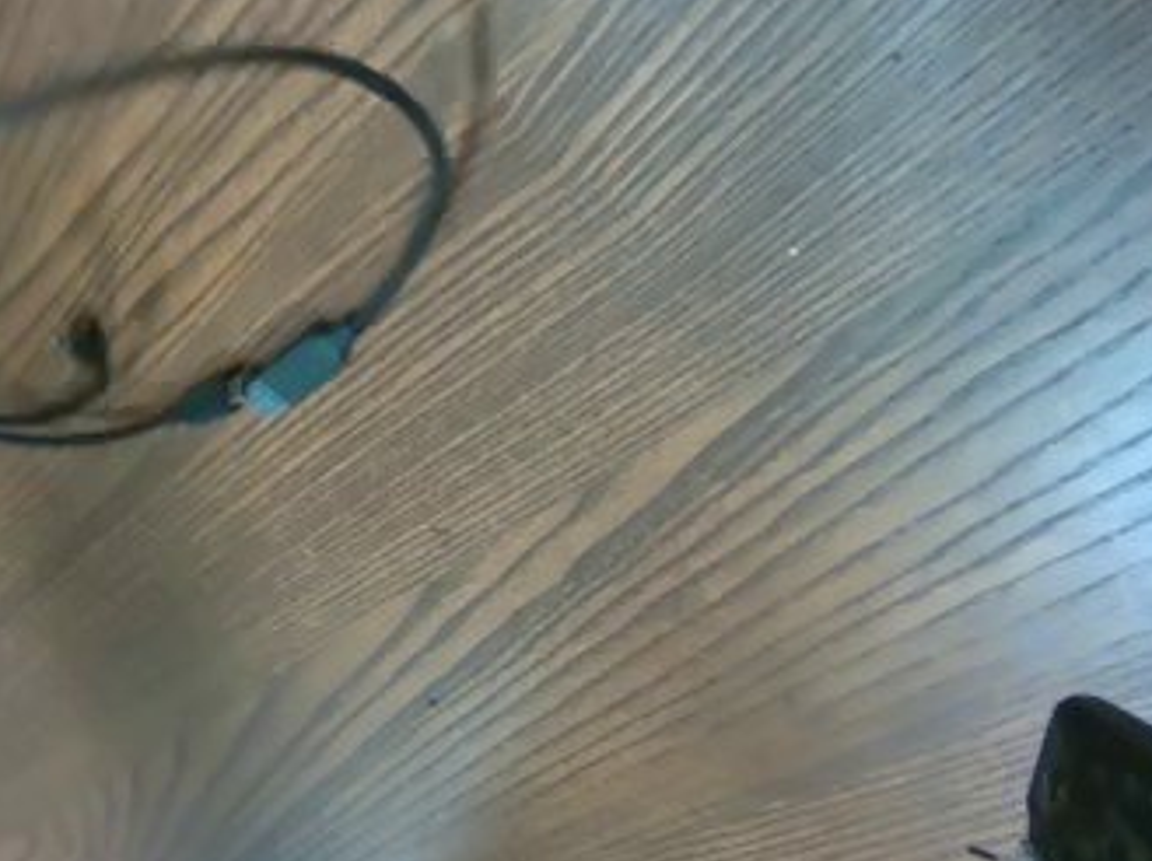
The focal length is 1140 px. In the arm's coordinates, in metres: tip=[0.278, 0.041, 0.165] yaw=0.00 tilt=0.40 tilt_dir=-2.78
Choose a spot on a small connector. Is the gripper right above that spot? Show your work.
Small connector: pixel (313, 358)
Spot straight below the gripper: (809, 76)
Error right in the picture ≈ -0.126 m
Error up in the picture ≈ -0.101 m
Picture right, in the arm's axes = (cos(yaw), sin(yaw)) = (cos(0.00), sin(0.00)) = (1.000, 0.000)
Picture up, in the arm's axes = (-sin(yaw), cos(yaw)) = (0.000, 1.000)
Move = error right × picture right + error up × picture up = -0.126 × (1.000, 0.000) + (-0.101) × (0.000, 1.000) = (-0.126, -0.101) m
New position = tip + move = (0.278, 0.041) + (-0.126, -0.101) = (0.152, -0.060) m
Length of the move = √((-0.126)² + (-0.101)²) = 0.161 m
Lined up (within 0.02 m)? 0.161 ≥ 0.02, so no
